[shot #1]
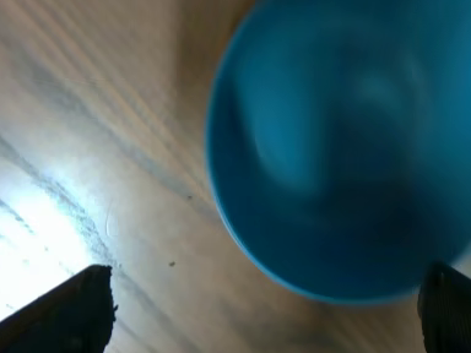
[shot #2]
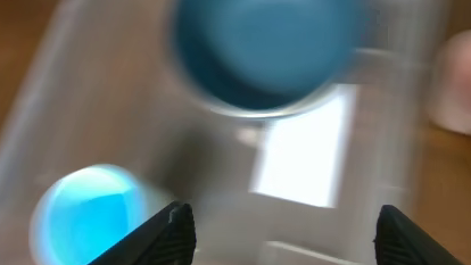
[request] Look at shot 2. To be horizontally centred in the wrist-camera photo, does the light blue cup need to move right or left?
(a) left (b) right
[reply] b
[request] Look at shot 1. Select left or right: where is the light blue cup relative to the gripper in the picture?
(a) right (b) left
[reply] a
